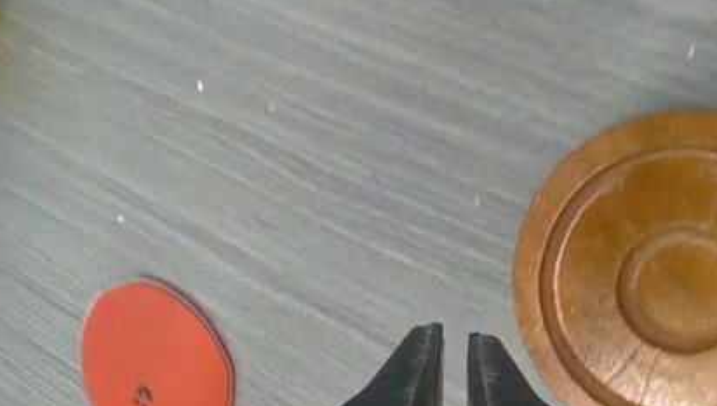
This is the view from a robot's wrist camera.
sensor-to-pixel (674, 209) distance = 223 mm.
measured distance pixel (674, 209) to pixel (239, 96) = 176 mm.
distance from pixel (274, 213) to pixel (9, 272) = 161 mm.
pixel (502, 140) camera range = 259 mm.
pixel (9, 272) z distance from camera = 391 mm.
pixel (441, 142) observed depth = 271 mm.
